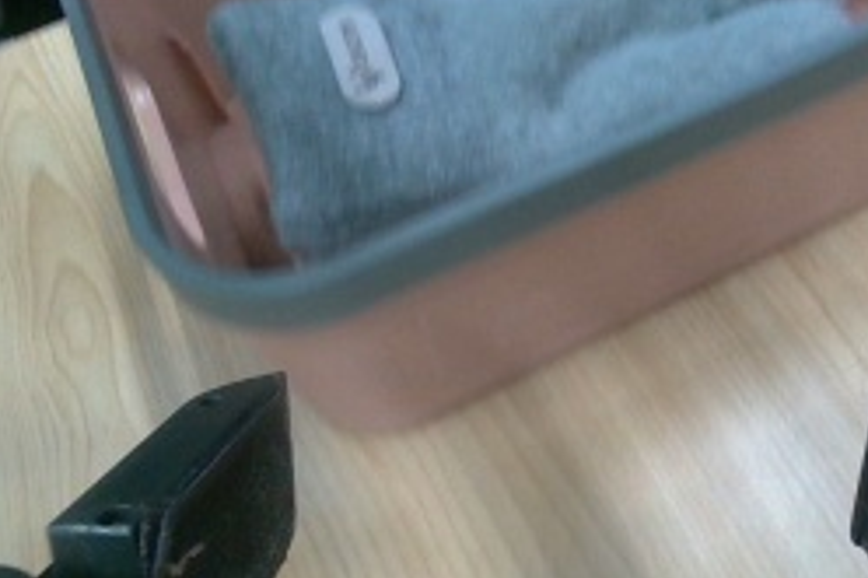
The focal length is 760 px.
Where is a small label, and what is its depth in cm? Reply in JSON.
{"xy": [362, 64], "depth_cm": 20.6}
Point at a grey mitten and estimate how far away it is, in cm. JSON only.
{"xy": [421, 82], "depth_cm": 20.7}
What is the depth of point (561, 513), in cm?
21.3
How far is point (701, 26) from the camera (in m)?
0.22
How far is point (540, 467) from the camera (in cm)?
22.0
